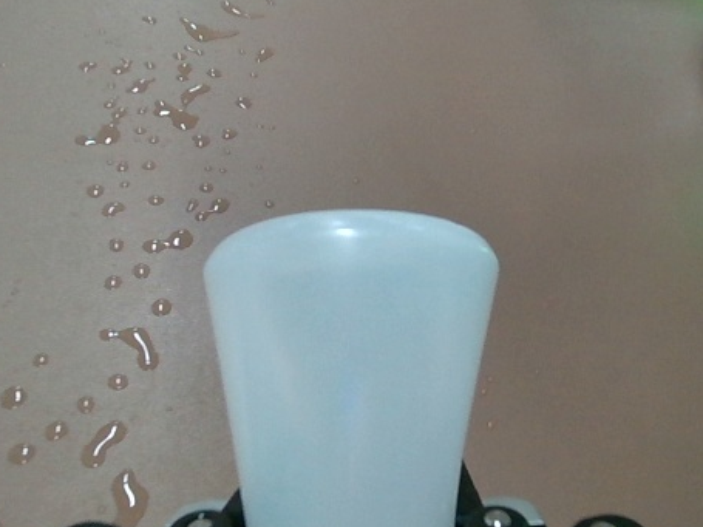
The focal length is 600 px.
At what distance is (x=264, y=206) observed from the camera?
1.281 ft

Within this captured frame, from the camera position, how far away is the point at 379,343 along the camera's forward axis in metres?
0.12

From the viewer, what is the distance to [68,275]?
351mm

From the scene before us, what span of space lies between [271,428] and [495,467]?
24.6 cm

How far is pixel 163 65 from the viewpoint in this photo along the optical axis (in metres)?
0.43

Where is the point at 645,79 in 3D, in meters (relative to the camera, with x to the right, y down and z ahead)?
(0.260, -0.163, 0.504)

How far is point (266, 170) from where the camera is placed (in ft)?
1.32

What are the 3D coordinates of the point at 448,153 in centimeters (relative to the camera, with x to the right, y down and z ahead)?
(7.1, -8.0, 43.2)

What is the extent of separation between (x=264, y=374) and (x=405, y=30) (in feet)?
1.40

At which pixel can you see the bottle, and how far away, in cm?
(351,402), 11.5 cm

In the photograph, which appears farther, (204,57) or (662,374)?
(204,57)

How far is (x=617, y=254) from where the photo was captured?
0.41 m

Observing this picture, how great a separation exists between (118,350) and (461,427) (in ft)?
0.84

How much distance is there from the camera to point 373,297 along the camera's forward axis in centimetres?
11.7

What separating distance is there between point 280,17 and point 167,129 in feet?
0.46

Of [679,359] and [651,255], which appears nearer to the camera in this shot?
[679,359]

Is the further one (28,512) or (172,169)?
(172,169)

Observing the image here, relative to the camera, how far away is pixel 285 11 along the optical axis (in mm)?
476
